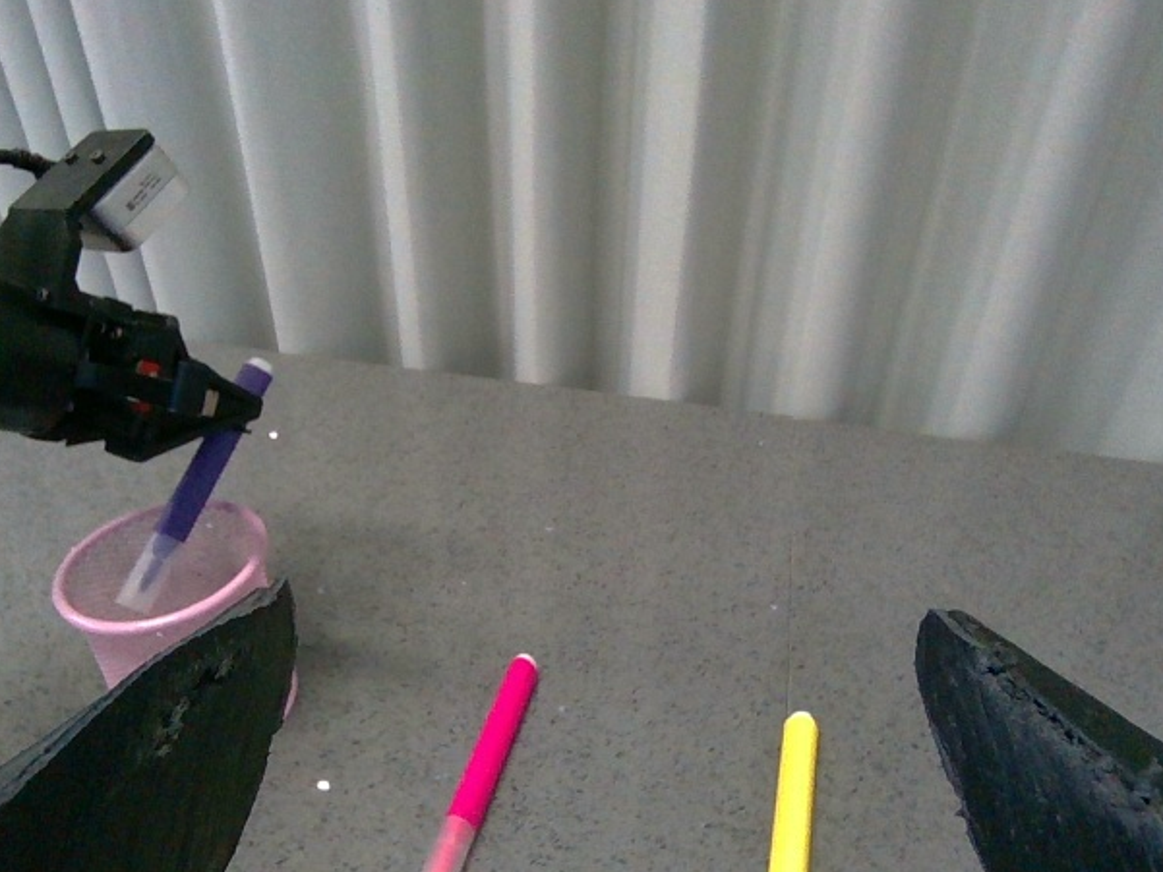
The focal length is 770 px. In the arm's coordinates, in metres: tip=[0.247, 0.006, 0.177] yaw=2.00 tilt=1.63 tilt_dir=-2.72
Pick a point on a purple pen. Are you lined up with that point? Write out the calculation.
Purple pen: pixel (140, 594)
Where the gripper would land if it went straight down: below the image
Gap right in the image ≈ -0.214 m
Gap up in the image ≈ 0.225 m
Image right, in the arm's axes = (cos(yaw), sin(yaw)) = (cos(2.00), sin(2.00)) = (-0.416, 0.909)
Image up, in the arm's axes = (-sin(yaw), cos(yaw)) = (-0.909, -0.416)
Move = gap right × image right + gap up × image up = -0.214 × (-0.416, 0.909) + 0.225 × (-0.909, -0.416) = (-0.116, -0.288) m
Target = tip + move = (0.247, 0.006) + (-0.116, -0.288) = (0.131, -0.282) m
Length of the move = √((-0.116)² + (-0.288)²) = 0.310 m
Lined up (within 0.02 m)? 0.310 ≥ 0.02, so no
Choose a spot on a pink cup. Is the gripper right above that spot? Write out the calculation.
Pink cup: pixel (217, 565)
Where the gripper would land if it went straight down: below the image
Gap right in the image ≈ -0.177 m
Gap up in the image ≈ 0.236 m
Image right, in the arm's axes = (cos(yaw), sin(yaw)) = (cos(2.00), sin(2.00)) = (-0.416, 0.909)
Image up, in the arm's axes = (-sin(yaw), cos(yaw)) = (-0.909, -0.416)
Move = gap right × image right + gap up × image up = -0.177 × (-0.416, 0.909) + 0.236 × (-0.909, -0.416) = (-0.141, -0.259) m
Target = tip + move = (0.247, 0.006) + (-0.141, -0.259) = (0.106, -0.253) m
Length of the move = √((-0.141)² + (-0.259)²) = 0.295 m
Lined up (within 0.02 m)? 0.295 ≥ 0.02, so no
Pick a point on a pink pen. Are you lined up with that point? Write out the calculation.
Pink pen: pixel (475, 793)
Where the gripper would land if it went straight down: below the image
Gap right in the image ≈ -0.047 m
Gap up in the image ≈ 0.155 m
Image right, in the arm's axes = (cos(yaw), sin(yaw)) = (cos(2.00), sin(2.00)) = (-0.416, 0.909)
Image up, in the arm's axes = (-sin(yaw), cos(yaw)) = (-0.909, -0.416)
Move = gap right × image right + gap up × image up = -0.047 × (-0.416, 0.909) + 0.155 × (-0.909, -0.416) = (-0.121, -0.107) m
Target = tip + move = (0.247, 0.006) + (-0.121, -0.107) = (0.126, -0.101) m
Length of the move = √((-0.121)² + (-0.107)²) = 0.162 m
Lined up (within 0.02 m)? 0.162 ≥ 0.02, so no
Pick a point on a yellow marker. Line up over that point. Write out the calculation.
Yellow marker: pixel (798, 770)
Where the gripper would land if it went straight down: below the image
Gap right in the image ≈ 0.099 m
Gap up in the image ≈ 0.166 m
Image right, in the arm's axes = (cos(yaw), sin(yaw)) = (cos(2.00), sin(2.00)) = (-0.416, 0.909)
Image up, in the arm's axes = (-sin(yaw), cos(yaw)) = (-0.909, -0.416)
Move = gap right × image right + gap up × image up = 0.099 × (-0.416, 0.909) + 0.166 × (-0.909, -0.416) = (-0.192, 0.021) m
Target = tip + move = (0.247, 0.006) + (-0.192, 0.021) = (0.055, 0.027) m
Length of the move = √((-0.192)² + 0.021²) = 0.193 m
Lined up before the move (within 0.02 m)? 0.193 ≥ 0.02, so no
